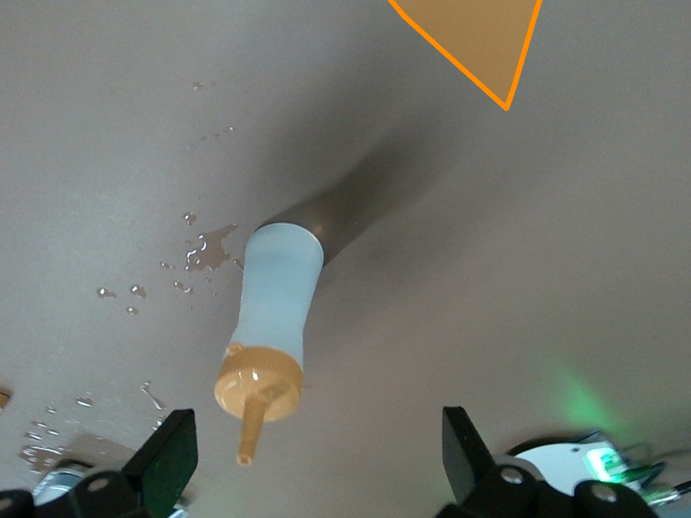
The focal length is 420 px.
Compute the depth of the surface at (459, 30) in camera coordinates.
Roughly 282 millimeters.
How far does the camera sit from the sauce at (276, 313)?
Roughly 285 millimeters.
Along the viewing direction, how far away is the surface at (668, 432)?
Roughly 566 millimeters.
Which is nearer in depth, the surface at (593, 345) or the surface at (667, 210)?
The surface at (667, 210).
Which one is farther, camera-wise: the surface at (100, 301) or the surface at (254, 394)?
The surface at (100, 301).
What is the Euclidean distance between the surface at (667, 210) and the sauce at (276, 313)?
Roughly 349 millimeters.
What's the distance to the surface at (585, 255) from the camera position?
Roughly 392 millimeters.
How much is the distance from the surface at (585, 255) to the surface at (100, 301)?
Roughly 478 millimeters.
